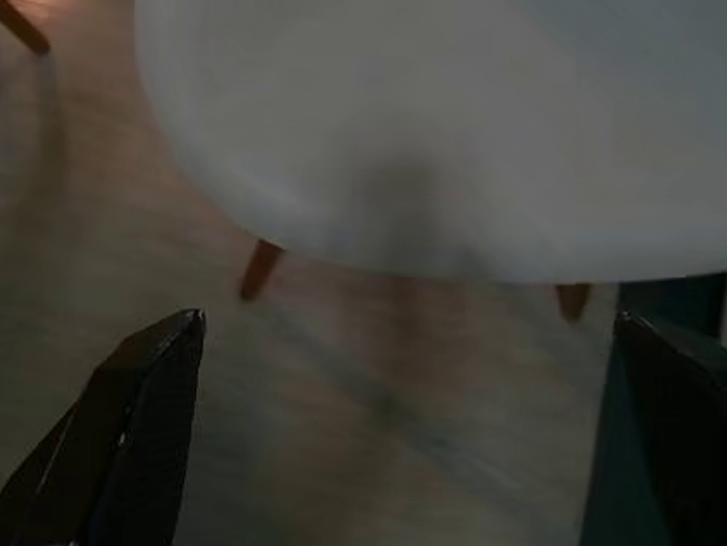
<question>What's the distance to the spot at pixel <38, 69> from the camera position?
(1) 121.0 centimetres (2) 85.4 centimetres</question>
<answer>2</answer>
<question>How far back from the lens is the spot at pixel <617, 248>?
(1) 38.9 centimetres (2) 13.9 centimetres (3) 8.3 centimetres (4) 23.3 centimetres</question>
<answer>1</answer>
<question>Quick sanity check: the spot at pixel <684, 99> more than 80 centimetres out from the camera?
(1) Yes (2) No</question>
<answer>2</answer>
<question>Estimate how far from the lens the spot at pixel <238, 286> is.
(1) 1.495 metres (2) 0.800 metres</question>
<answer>2</answer>
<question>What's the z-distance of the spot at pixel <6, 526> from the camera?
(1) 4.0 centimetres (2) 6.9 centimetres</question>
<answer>2</answer>
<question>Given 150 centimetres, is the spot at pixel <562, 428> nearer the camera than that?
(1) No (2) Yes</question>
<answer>2</answer>
